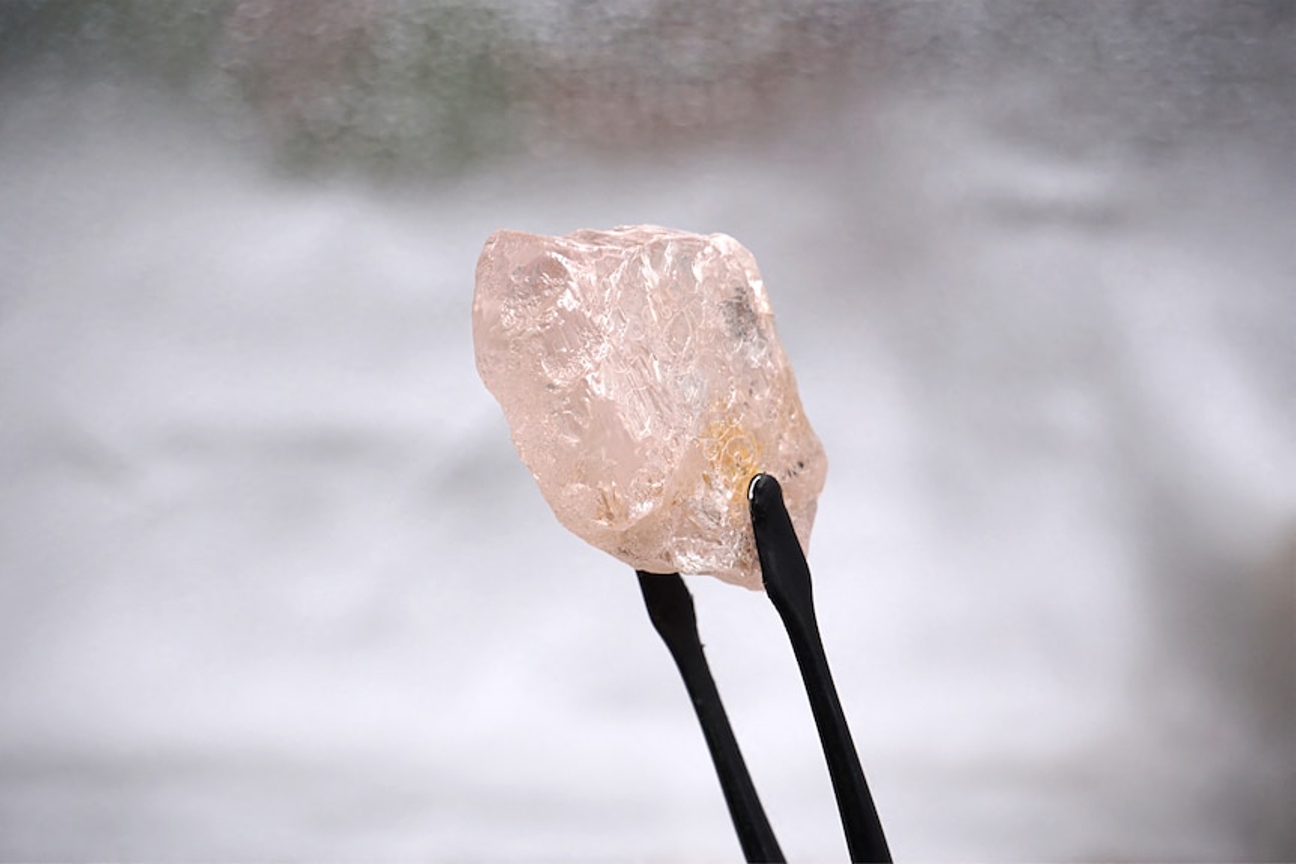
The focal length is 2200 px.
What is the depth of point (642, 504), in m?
0.157
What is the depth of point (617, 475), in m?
0.156
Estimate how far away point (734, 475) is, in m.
0.161
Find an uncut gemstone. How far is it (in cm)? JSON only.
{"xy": [647, 391], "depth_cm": 15.8}
